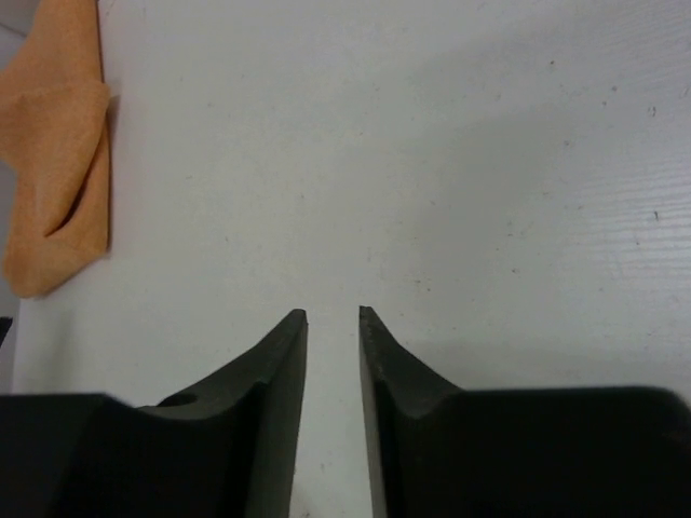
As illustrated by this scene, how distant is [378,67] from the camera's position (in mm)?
251

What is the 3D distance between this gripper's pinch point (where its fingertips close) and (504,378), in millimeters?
97

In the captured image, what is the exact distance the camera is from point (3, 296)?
2.037ft

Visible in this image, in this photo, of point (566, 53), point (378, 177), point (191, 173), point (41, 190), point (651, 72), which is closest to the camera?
point (651, 72)

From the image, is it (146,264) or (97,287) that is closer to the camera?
(146,264)

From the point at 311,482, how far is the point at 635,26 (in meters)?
0.284

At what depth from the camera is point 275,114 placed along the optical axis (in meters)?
0.299

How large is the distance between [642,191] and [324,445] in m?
0.208

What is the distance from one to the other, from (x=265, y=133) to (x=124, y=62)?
276 mm

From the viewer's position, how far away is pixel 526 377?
0.625ft

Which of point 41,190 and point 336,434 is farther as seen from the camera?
point 41,190

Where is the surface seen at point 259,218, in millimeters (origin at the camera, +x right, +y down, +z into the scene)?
(-62, -31, 299)

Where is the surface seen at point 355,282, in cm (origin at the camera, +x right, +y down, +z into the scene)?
(0.5, 1.2, 24.9)

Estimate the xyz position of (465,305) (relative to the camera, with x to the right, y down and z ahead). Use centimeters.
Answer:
(5.8, 2.2, 21.0)

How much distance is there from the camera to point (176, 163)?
14.52 inches

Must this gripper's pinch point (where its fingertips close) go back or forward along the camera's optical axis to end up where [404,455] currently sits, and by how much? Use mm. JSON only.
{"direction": "back", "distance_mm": 95}

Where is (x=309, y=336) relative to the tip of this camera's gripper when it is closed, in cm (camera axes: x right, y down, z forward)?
(-1.9, 2.7, 11.7)

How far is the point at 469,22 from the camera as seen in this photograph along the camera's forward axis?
224 mm

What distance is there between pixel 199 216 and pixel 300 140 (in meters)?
0.115

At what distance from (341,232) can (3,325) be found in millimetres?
385

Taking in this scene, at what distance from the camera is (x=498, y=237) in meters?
0.204

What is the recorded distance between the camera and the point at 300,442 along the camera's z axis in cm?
26.3

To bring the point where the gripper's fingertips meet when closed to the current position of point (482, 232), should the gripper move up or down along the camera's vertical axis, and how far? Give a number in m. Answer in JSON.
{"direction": "up", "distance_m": 0.034}

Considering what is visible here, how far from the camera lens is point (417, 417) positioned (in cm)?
4.4

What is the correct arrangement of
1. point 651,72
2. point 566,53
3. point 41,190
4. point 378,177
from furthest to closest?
point 41,190, point 378,177, point 566,53, point 651,72

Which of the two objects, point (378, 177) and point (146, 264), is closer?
point (378, 177)

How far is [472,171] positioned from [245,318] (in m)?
0.179
